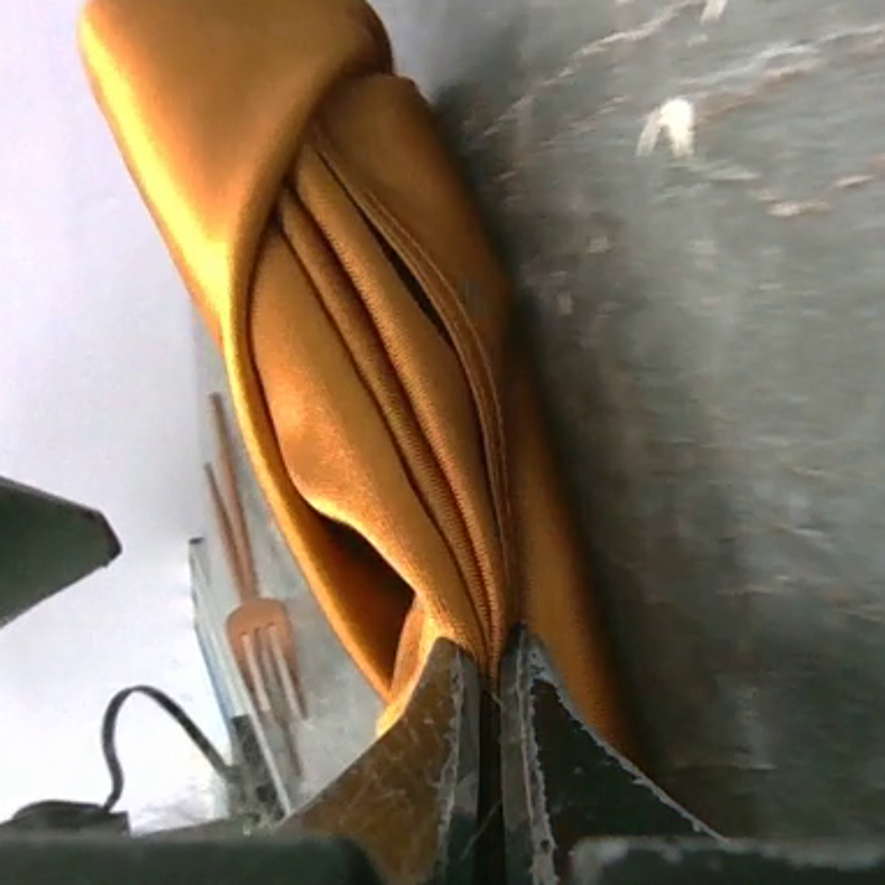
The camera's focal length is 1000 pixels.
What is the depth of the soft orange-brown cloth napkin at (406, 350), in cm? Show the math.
Actual size: about 5.0 cm
Endpoints: (237, 422), (508, 307)
Size in pixels = sqrt((508 - 237)^2 + (422 - 307)^2) = 294 px
Depth = focal length * actual size / size in pixels = 1000 * 5.0 / 294 = 17.0 cm
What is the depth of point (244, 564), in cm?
54.4
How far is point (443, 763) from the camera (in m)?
0.095
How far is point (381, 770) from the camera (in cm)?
9.4
